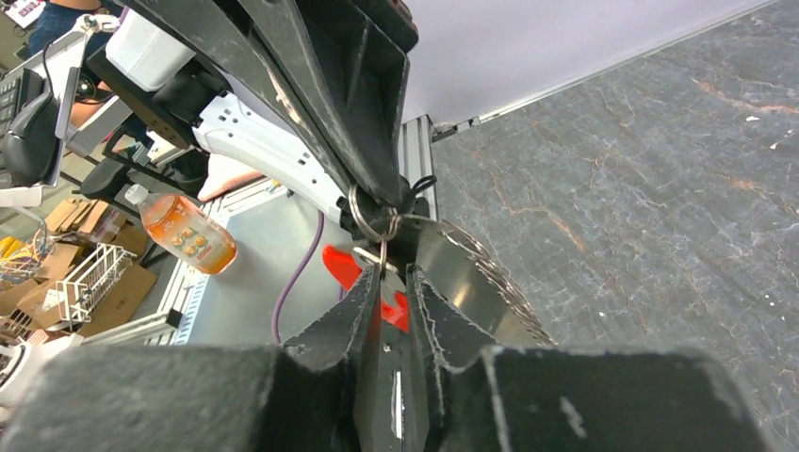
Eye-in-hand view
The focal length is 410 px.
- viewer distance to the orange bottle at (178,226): 67.1 cm.
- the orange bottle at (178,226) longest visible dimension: 20.3 cm.
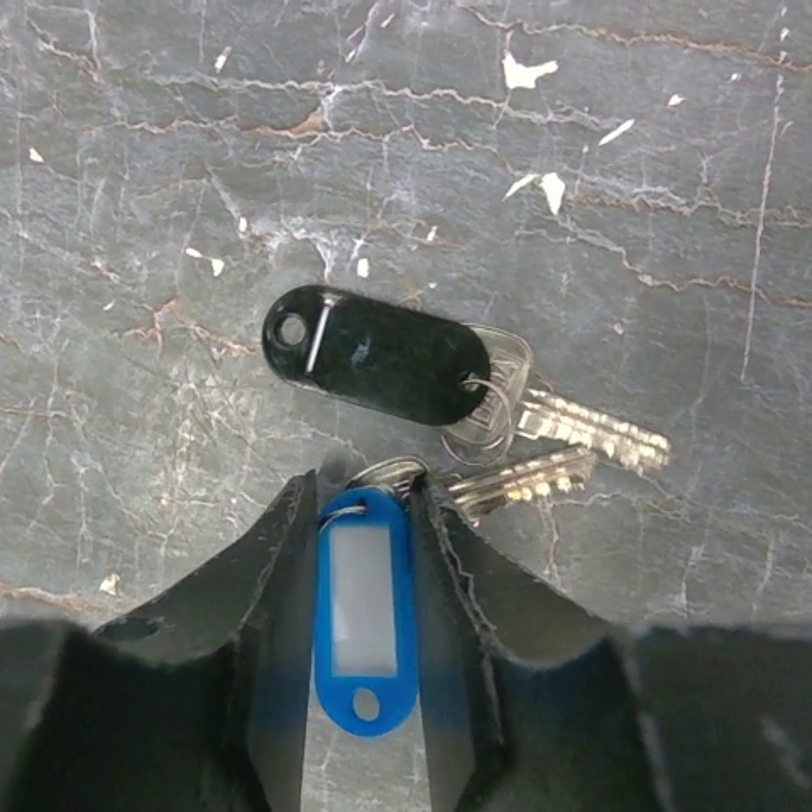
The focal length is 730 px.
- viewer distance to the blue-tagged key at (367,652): 15.2 cm.
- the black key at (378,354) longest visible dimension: 4.4 cm.
